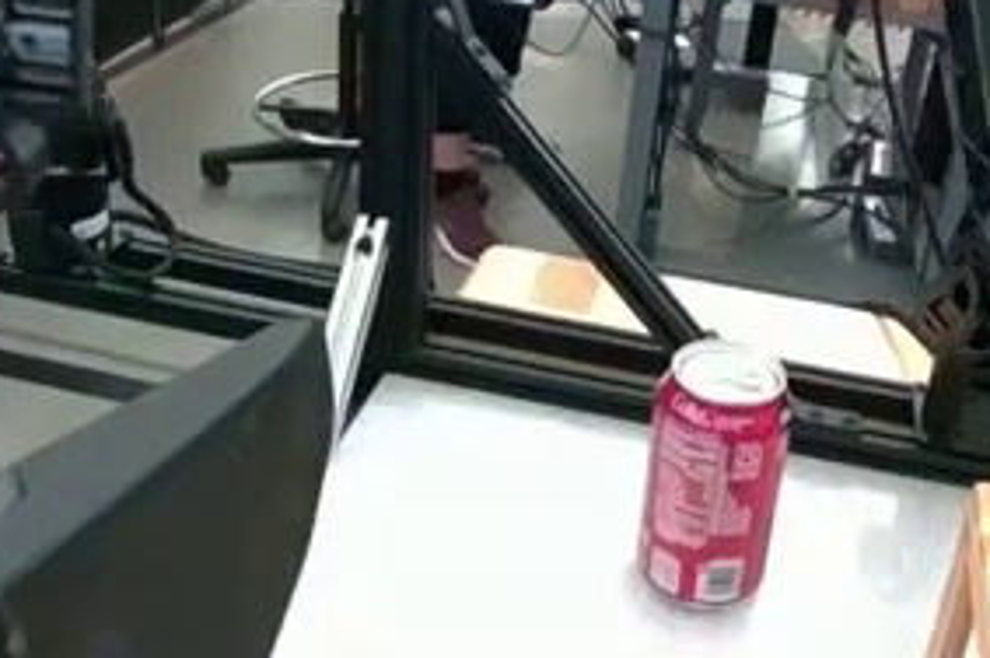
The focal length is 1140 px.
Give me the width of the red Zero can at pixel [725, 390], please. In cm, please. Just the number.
5.9
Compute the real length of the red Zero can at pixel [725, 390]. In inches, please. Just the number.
5.1
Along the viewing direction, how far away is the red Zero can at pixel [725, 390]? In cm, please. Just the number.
52.2
